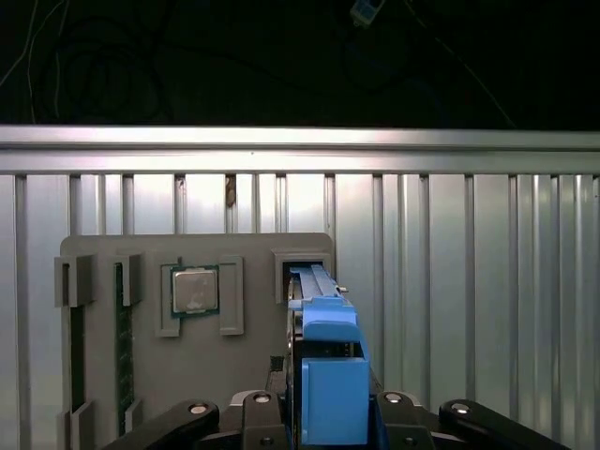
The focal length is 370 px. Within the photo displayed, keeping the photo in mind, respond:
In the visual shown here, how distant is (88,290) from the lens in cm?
27.1

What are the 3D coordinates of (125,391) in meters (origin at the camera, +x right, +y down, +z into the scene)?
(-0.128, 0.118, 0.268)

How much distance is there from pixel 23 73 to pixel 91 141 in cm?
111.2

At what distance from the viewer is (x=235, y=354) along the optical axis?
11.33 inches

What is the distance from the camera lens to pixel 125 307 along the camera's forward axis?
0.270 meters

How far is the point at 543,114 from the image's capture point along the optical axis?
121.6 cm

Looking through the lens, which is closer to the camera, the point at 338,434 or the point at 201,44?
the point at 338,434

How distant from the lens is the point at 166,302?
0.276 m

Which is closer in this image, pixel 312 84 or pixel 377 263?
pixel 377 263

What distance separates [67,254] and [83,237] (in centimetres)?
1.6

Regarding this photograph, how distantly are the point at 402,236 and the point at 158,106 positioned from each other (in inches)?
40.07

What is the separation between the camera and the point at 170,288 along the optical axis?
0.275 metres

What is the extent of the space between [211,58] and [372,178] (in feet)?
3.284

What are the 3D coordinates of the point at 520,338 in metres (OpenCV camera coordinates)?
(0.193, 0.095, 0.321)

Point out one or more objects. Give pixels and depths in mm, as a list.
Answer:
- disk [330, 376]: 112 mm
- grey parts tray [254, 367]: 289 mm
- processor [194, 292]: 277 mm

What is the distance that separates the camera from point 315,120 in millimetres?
1150

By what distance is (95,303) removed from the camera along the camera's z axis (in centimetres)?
27.9

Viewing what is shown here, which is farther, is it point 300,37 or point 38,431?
point 300,37
